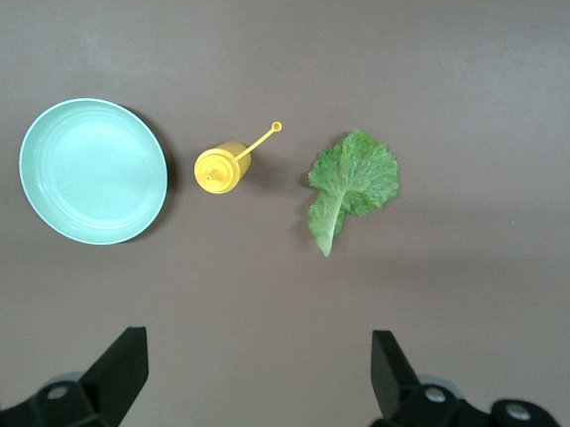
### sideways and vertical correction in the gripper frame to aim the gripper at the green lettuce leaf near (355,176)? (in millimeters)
Right: 106 mm / up: 47 mm

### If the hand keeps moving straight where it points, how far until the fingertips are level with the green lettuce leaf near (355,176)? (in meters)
0.366 m

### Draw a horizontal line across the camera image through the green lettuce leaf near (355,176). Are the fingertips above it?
No

